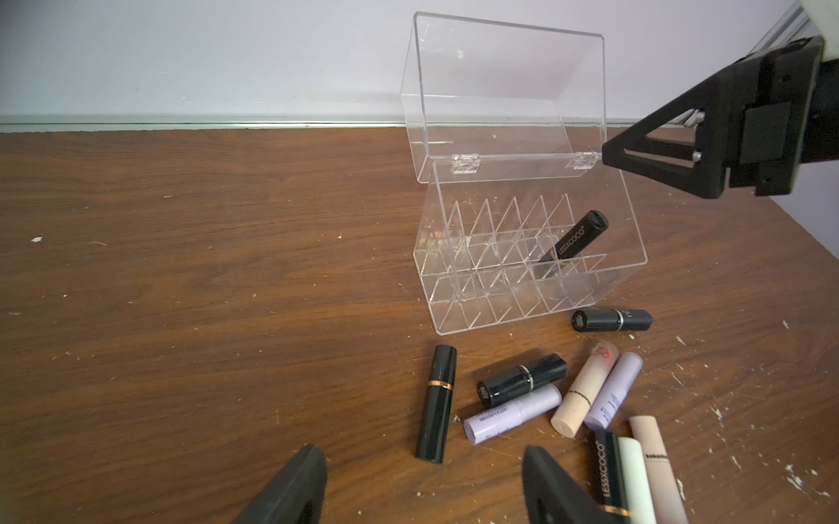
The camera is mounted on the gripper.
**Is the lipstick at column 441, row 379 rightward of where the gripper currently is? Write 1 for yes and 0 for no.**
1

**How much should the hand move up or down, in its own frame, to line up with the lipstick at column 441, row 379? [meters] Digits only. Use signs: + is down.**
0.073

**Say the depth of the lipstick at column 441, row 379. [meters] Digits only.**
0.223

